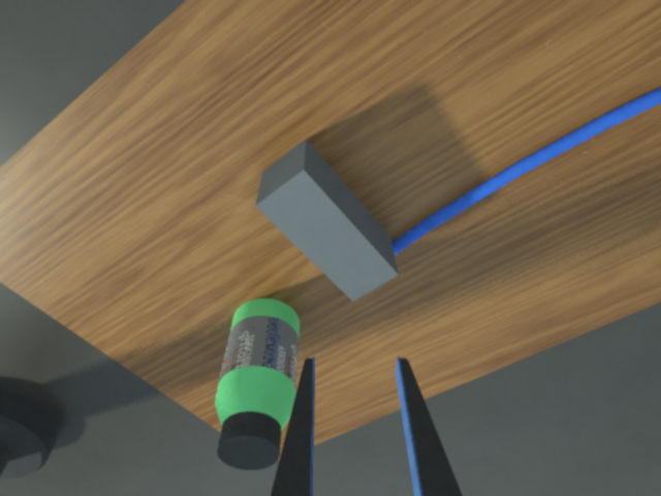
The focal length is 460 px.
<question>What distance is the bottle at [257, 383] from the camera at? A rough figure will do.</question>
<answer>Around 231 millimetres.</answer>
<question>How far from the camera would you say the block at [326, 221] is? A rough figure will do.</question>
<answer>Around 210 millimetres.</answer>
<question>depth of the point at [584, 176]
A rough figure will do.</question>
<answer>Around 236 millimetres.</answer>
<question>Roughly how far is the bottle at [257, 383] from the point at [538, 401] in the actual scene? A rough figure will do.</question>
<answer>Around 229 millimetres.</answer>
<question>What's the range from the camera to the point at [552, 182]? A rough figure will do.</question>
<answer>Around 238 millimetres.</answer>
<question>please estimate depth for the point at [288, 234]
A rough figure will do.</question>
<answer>Around 213 millimetres.</answer>
